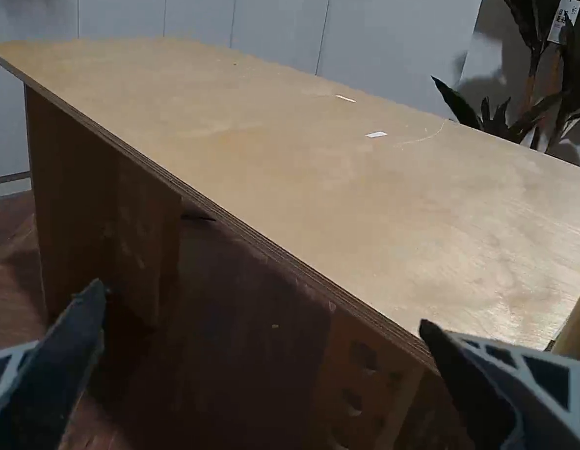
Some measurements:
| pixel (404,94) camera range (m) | 2.0 |
